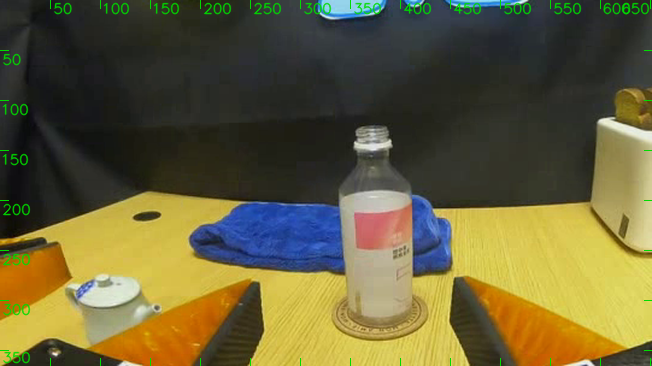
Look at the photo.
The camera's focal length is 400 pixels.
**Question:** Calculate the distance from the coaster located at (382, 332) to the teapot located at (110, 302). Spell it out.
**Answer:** twenty-three centimetres

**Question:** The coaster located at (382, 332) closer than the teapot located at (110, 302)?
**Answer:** no

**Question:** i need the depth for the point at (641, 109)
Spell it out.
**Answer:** thirty-five centimetres

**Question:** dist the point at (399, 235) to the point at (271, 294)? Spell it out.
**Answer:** nineteen centimetres

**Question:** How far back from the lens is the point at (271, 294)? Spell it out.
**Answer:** forty-one centimetres

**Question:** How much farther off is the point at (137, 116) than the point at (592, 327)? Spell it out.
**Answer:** fifty-four centimetres

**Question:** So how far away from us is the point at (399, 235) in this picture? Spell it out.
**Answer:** thirty centimetres

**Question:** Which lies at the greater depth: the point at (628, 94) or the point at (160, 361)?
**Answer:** the point at (628, 94)

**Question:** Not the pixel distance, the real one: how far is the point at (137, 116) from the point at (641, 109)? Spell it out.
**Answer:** ninety-three centimetres

